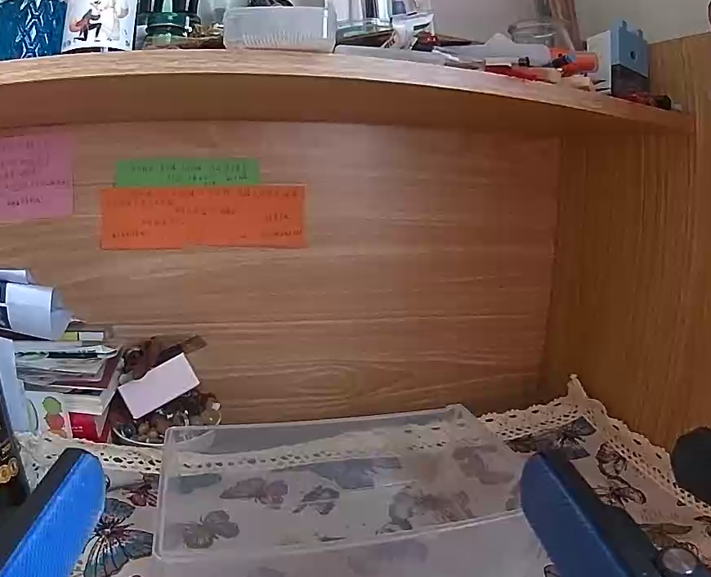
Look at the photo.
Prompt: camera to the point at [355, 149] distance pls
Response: It's roughly 508 millimeters from the lens.

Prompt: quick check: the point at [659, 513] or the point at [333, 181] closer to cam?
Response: The point at [659, 513] sits closer.

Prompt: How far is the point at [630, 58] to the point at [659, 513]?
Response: They're about 429 millimeters apart.

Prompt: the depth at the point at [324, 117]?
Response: It's roughly 459 millimeters from the lens.

